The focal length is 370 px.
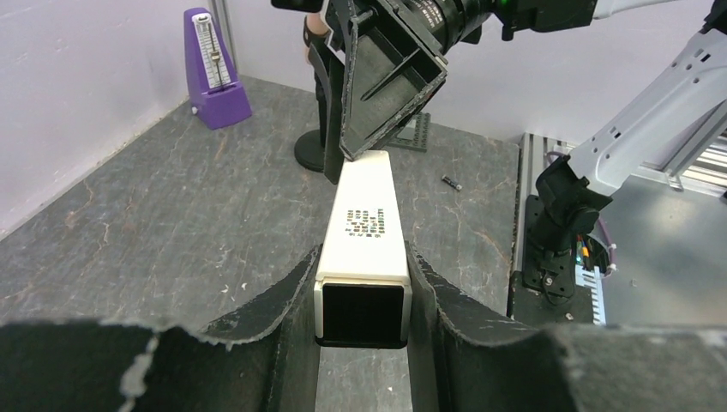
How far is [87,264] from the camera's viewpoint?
504mm

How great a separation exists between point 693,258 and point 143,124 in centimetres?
102.0

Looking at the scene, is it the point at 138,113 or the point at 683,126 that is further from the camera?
the point at 138,113

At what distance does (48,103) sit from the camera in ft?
1.830

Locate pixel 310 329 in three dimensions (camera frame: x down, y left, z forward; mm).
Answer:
(34, 16, 102)

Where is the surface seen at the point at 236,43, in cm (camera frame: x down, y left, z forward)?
(-39.2, 32.0, 88.3)

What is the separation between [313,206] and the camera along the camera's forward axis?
61.3 centimetres

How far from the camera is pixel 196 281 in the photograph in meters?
0.501

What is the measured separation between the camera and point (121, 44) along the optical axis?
0.643 meters

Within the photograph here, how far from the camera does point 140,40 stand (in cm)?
67.6

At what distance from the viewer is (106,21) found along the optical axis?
60.8 centimetres

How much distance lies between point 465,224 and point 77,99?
2.197 ft

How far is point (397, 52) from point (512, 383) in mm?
230

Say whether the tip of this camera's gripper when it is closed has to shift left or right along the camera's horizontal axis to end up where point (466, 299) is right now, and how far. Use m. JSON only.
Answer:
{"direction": "right", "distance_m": 0.026}

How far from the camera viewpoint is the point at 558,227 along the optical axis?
1.730 feet

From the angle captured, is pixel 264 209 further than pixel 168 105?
No

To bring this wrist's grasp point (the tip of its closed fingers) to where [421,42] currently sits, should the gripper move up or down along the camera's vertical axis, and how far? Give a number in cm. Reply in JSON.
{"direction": "up", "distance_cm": 12.5}

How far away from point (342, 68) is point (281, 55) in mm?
655

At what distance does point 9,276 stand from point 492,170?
0.769 metres

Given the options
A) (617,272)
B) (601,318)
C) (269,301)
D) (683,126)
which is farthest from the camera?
(617,272)

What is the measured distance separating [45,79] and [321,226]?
1.524 feet

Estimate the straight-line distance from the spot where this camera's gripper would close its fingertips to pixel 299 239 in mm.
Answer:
429

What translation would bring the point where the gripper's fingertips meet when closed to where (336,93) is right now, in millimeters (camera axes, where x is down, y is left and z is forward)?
(-104, 23, 131)

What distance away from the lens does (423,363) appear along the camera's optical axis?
0.310 feet

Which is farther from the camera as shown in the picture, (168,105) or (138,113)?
(168,105)

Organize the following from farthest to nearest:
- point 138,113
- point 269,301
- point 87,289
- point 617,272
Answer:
1. point 138,113
2. point 617,272
3. point 87,289
4. point 269,301

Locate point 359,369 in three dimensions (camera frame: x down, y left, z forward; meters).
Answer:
(0.195, 0.011, 0.441)
